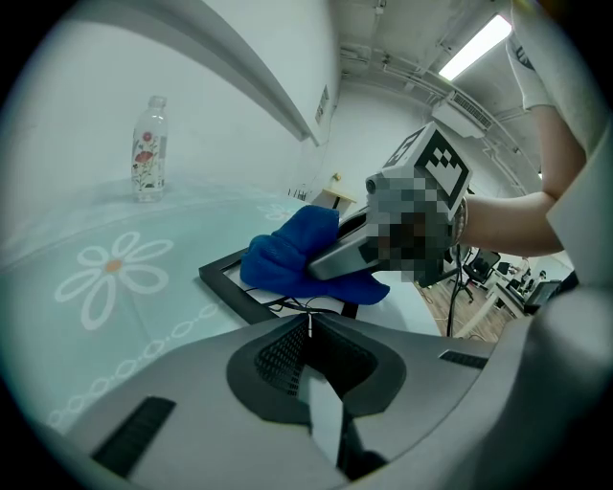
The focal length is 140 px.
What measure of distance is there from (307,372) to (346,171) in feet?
9.57

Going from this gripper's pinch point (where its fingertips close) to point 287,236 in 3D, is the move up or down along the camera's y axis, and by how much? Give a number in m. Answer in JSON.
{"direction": "up", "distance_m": 0.060}

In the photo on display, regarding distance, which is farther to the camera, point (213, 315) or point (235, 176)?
point (235, 176)

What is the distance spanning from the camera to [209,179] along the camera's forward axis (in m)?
0.54

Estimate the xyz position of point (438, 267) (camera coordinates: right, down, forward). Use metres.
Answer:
(0.143, 0.026, 0.124)

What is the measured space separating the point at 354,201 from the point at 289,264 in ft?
8.26

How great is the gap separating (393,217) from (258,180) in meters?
1.46

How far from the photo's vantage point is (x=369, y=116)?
204.4 centimetres

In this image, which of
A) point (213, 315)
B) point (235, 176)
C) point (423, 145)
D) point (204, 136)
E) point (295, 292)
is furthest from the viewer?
point (235, 176)

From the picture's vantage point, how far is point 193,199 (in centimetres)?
30.5

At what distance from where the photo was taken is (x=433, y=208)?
0.298 ft

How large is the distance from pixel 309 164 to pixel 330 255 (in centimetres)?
282.5

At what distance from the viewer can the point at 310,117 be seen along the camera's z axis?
1.47 metres

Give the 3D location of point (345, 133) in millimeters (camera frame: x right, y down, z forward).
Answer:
(723, -2036, 2262)

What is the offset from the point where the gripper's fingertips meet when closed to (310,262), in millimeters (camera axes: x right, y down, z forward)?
(-4, -34, 29)

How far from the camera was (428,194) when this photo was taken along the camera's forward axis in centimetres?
8.9

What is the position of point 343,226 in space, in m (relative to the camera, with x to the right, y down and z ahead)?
(0.047, -0.021, 0.180)

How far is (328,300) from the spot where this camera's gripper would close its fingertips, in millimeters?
45

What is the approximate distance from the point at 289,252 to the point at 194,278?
0.11 meters

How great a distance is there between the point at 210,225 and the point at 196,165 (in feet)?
2.35

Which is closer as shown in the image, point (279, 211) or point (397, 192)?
point (397, 192)

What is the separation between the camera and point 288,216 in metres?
0.38

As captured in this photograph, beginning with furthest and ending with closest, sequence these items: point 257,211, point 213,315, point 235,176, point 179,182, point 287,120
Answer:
point 287,120 > point 235,176 > point 179,182 > point 257,211 > point 213,315

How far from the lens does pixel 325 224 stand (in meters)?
0.14

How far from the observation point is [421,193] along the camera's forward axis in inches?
3.61

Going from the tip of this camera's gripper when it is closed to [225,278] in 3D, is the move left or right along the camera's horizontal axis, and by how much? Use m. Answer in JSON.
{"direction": "left", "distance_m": 0.086}

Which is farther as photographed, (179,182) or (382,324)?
(179,182)
